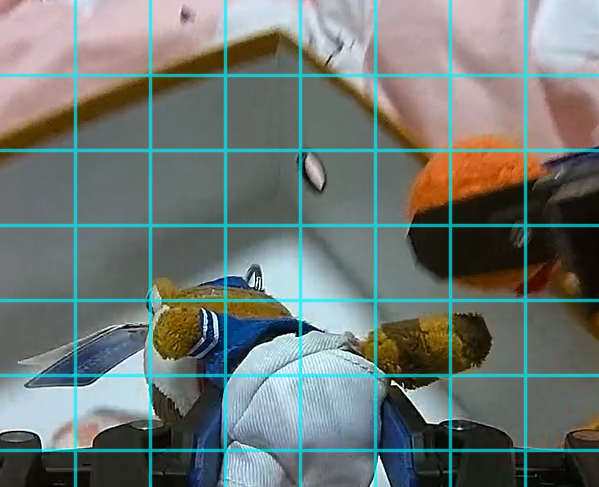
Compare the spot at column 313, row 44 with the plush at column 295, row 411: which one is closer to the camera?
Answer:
Going with the plush at column 295, row 411.
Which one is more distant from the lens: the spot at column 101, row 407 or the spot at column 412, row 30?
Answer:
I think the spot at column 412, row 30.
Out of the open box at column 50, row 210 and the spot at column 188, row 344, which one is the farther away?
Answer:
The open box at column 50, row 210 is further away.
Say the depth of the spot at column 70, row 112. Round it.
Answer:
23 cm from the camera.
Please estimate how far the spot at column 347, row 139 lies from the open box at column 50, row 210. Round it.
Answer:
About 14 cm.
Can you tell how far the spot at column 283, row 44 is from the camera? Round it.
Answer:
The camera is 27 cm from the spot at column 283, row 44.
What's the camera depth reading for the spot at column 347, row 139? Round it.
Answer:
The depth is 26 cm.
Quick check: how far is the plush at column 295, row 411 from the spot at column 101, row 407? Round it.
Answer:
Looks like 17 cm.
